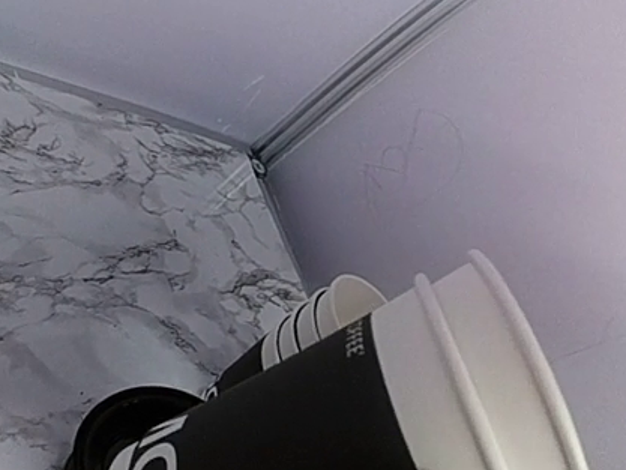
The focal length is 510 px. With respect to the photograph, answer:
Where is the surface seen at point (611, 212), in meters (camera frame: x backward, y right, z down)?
(-0.480, 0.320, -0.028)

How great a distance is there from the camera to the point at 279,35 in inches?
23.18

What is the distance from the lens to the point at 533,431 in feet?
0.286

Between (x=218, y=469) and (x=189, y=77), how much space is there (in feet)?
1.798

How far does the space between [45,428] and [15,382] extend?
0.118 feet

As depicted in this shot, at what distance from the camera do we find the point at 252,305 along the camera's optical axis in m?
0.516

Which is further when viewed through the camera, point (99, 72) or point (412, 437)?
point (99, 72)

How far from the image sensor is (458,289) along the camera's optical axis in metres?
0.109

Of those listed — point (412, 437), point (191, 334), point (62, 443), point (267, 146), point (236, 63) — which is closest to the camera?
point (412, 437)

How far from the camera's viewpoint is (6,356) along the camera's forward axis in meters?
0.287

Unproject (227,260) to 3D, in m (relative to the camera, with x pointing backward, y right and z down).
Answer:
(-0.528, -0.090, 0.026)

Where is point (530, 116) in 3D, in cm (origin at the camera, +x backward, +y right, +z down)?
(-54.8, 25.4, -14.2)

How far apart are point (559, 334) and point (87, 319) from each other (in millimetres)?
463

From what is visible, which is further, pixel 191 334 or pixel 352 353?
pixel 191 334

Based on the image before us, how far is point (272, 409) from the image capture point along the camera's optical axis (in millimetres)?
119

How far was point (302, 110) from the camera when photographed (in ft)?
2.349

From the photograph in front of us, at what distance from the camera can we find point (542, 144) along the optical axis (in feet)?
1.757

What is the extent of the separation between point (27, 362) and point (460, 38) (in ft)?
1.980

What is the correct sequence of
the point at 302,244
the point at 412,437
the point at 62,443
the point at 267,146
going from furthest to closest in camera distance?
the point at 267,146
the point at 302,244
the point at 62,443
the point at 412,437

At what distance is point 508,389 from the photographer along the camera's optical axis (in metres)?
0.091

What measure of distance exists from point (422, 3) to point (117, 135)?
422 millimetres

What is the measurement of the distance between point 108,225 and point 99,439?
237 millimetres

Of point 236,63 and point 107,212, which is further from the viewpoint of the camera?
point 236,63
